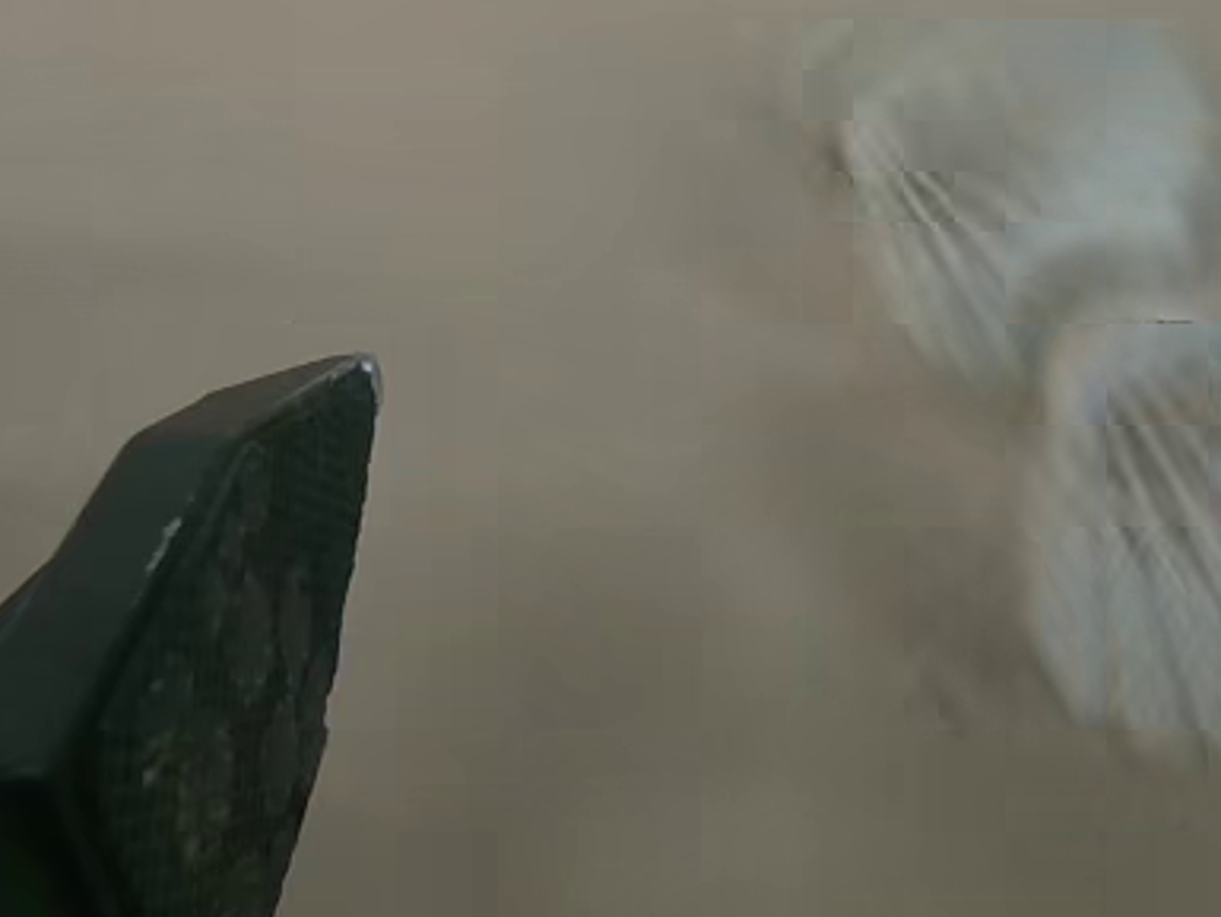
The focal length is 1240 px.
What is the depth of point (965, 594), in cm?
16.2
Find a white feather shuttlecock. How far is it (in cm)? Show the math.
Location: (1022, 160)
Edge pixels: (857, 206), (1197, 206)
Size in the image = 1197 - 857 = 340 px
True size ≈ 5.8 cm
Depth = focal length * true size / size in the image = 1240 * 5.8 / 340 = 21.2 cm
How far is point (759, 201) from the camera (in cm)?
24.7
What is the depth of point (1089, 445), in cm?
16.7
